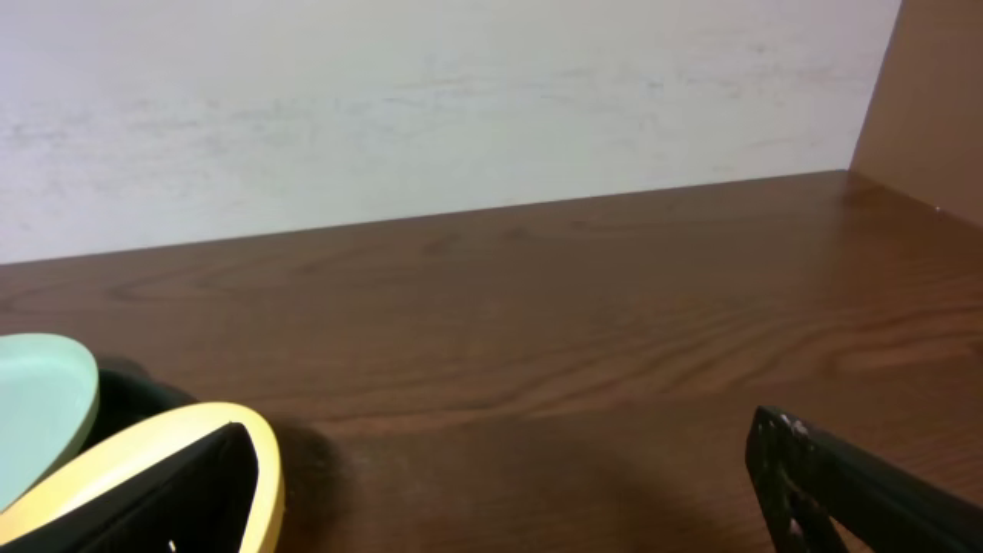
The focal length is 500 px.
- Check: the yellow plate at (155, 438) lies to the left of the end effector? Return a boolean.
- true
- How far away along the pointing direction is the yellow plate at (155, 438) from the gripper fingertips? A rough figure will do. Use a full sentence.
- The approach-axis offset between the TCP and the yellow plate at (155, 438) is 15cm.
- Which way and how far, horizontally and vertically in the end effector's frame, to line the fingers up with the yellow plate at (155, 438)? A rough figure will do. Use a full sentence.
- The in-plane displacement from the gripper axis to the yellow plate at (155, 438) amounts to 19cm left and 13cm down.
